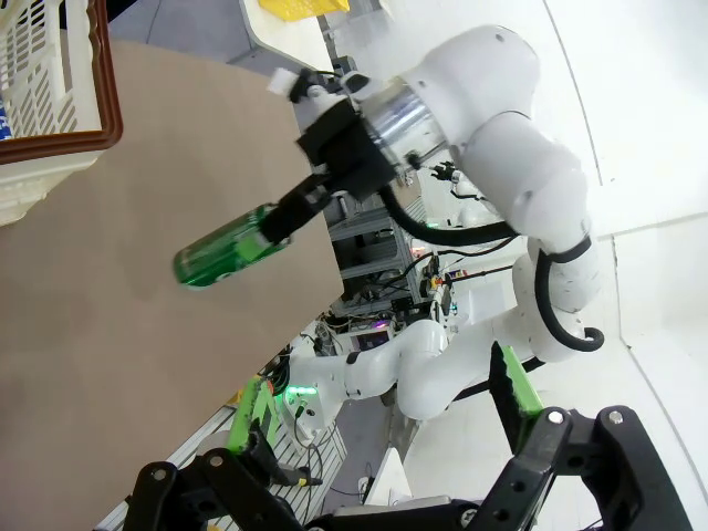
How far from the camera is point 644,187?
349.8 centimetres

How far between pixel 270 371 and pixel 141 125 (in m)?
0.605

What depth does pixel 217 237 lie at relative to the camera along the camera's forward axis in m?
0.410

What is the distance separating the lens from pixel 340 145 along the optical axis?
0.359 metres

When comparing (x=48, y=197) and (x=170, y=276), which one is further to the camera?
(x=170, y=276)

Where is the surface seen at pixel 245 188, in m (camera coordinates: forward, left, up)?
(0.748, 0.213, 0.162)

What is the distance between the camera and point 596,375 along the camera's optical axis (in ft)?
12.215

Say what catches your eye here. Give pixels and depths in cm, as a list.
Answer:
- can (227, 249): 40.0 cm

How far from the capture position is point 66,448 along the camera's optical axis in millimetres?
320

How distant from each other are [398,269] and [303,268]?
194.4cm

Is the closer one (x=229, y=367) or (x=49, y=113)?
(x=49, y=113)

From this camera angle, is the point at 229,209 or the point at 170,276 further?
the point at 229,209

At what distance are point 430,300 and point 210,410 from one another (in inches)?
91.72

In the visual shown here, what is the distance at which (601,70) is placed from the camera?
325.3 centimetres

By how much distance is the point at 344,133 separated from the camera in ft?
1.173

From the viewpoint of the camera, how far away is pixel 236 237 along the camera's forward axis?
0.395 metres

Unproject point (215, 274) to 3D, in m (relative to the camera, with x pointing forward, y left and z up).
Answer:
(0.417, 0.151, -0.003)

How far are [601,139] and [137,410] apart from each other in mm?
4500
